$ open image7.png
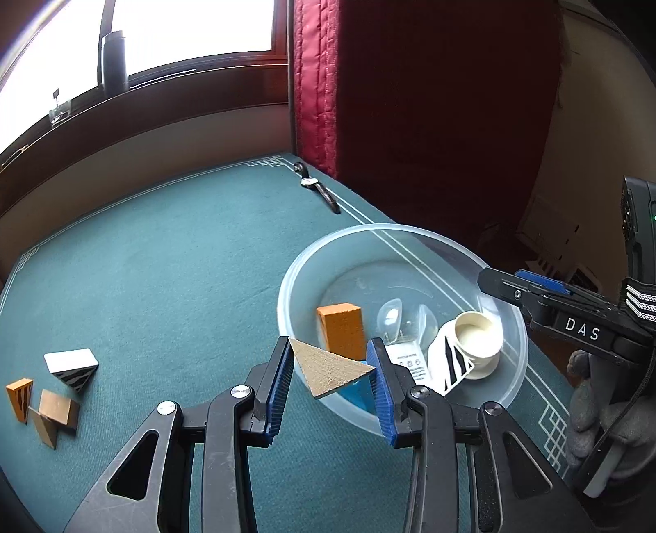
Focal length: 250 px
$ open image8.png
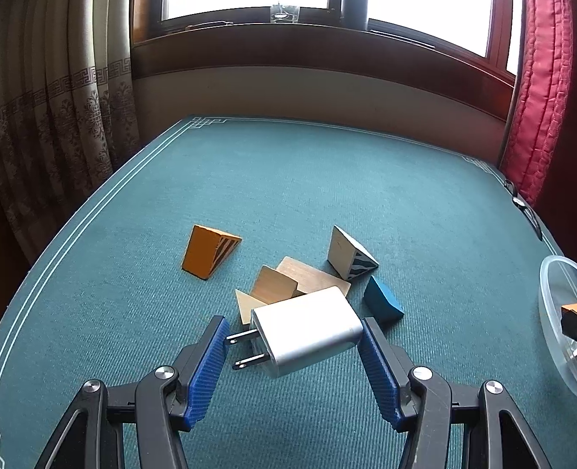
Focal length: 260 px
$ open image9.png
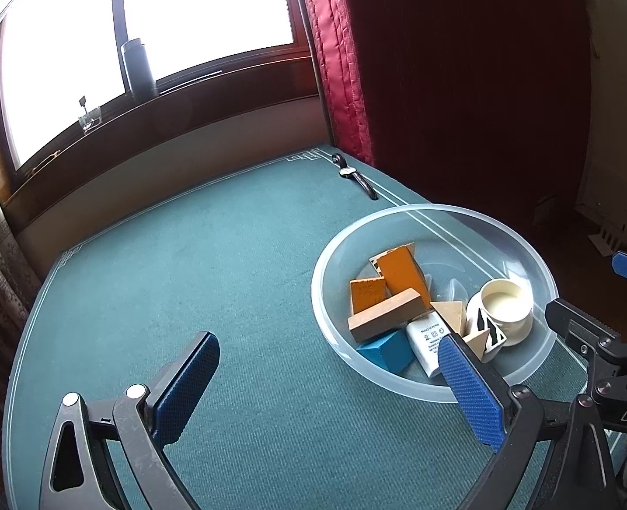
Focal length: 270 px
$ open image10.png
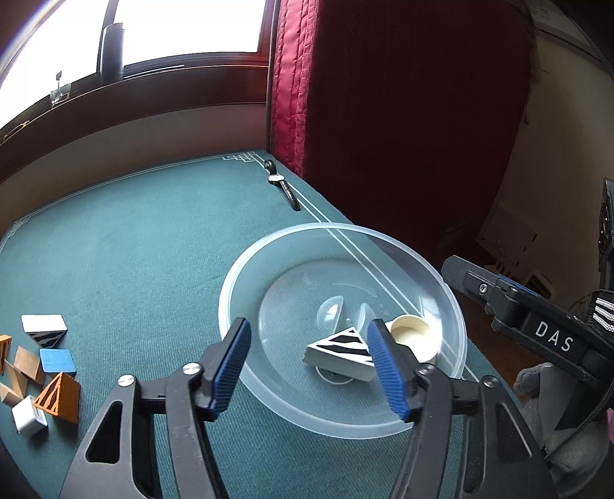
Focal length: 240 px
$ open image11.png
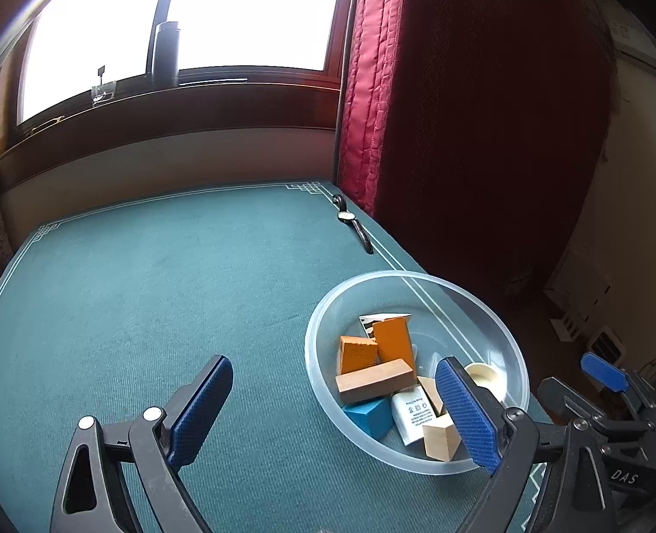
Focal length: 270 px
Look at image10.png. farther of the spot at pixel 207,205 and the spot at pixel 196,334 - the spot at pixel 207,205
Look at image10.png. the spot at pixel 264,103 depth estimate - 53.4cm
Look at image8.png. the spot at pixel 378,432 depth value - 12.5cm
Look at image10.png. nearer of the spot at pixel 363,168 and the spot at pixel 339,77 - the spot at pixel 339,77
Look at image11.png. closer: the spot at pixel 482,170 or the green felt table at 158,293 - the green felt table at 158,293
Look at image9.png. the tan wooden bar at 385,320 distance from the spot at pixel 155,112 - 65.0cm
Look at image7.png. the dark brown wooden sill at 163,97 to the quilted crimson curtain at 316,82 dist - 34.1cm
